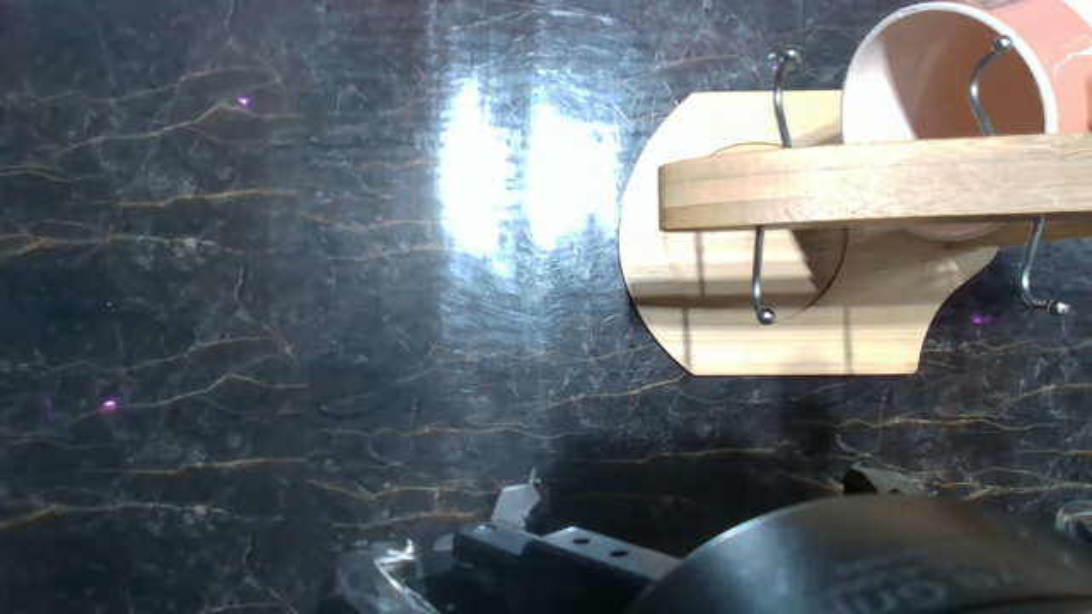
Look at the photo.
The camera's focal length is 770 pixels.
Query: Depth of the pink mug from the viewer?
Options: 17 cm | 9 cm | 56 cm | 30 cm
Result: 30 cm
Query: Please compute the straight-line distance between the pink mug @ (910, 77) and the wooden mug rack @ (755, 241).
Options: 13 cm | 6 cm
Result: 13 cm
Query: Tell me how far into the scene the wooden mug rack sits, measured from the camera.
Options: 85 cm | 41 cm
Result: 41 cm
